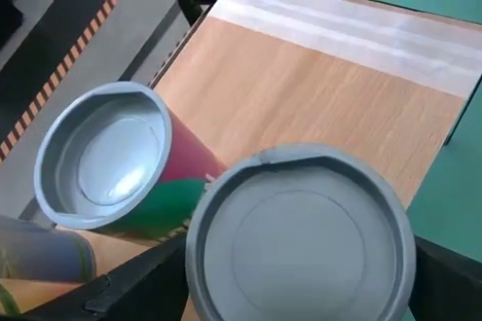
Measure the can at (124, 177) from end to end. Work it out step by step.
Physical size ≈ 7.1 cm
Endpoints: (61, 114), (175, 228)
Size in pixels = √((175 - 61)² + (228 - 114)²) = 161 px
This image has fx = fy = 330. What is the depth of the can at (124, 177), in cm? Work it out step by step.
Distance = focal length × physical size / size in pixels = 330 × 7.1 / 161 = 14.6 cm
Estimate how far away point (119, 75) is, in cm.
168.7
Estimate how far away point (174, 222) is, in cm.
14.6
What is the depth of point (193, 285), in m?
0.095
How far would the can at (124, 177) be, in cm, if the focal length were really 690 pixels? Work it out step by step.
Distance = focal length × physical size / size in pixels = 690 × 7.1 / 161 = 30.4 cm
